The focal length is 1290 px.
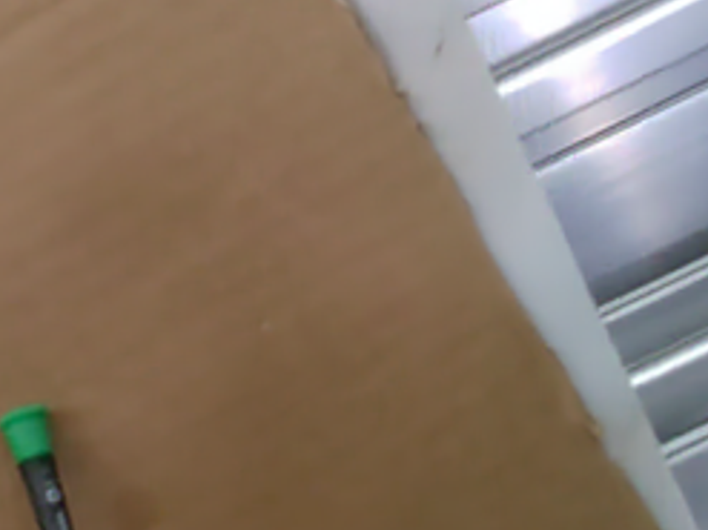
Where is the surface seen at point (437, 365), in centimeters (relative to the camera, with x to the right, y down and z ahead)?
(1.9, 2.4, 31.3)

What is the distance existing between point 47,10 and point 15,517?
0.388ft

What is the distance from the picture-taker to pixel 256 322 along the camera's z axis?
0.994 feet

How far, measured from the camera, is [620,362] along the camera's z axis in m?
0.329

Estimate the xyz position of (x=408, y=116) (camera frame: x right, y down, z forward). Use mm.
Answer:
(12, -34, 305)

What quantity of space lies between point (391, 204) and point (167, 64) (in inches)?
2.41

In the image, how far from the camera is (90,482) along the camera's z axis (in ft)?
0.984

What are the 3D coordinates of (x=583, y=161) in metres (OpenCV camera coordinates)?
(0.054, -0.024, 0.322)

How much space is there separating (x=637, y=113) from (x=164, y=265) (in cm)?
11.8

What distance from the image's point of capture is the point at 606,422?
1.073 feet

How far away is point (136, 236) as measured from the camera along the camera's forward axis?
0.967ft

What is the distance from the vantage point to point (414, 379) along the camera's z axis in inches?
12.30

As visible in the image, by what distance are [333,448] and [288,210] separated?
0.058m

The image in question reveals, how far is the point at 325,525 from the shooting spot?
1.026 feet

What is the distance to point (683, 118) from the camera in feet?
1.067

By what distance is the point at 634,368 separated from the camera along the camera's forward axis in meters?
0.332

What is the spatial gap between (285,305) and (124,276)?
38mm

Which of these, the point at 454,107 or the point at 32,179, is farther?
the point at 454,107

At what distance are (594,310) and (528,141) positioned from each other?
0.044m

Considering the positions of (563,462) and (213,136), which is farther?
(563,462)
